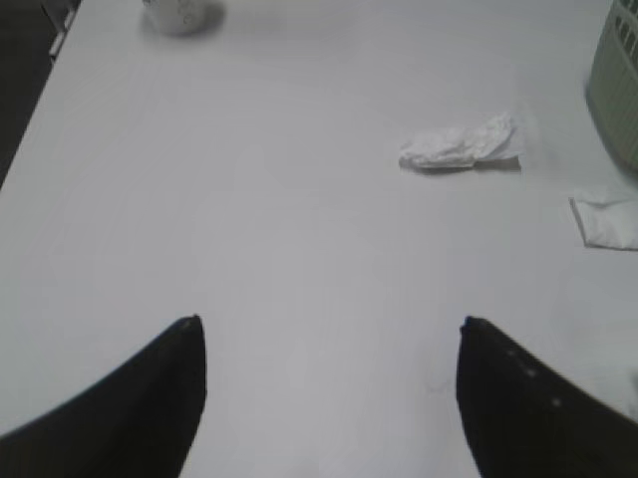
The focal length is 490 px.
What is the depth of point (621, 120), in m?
0.402
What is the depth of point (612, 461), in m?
0.064
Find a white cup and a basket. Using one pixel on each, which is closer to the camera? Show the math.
White cup: pixel (173, 17), depth ≈ 48.8 cm
Basket: pixel (612, 92), depth ≈ 41.0 cm
Depths: 41.0 < 48.8
Closer: basket
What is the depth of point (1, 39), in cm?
142.9
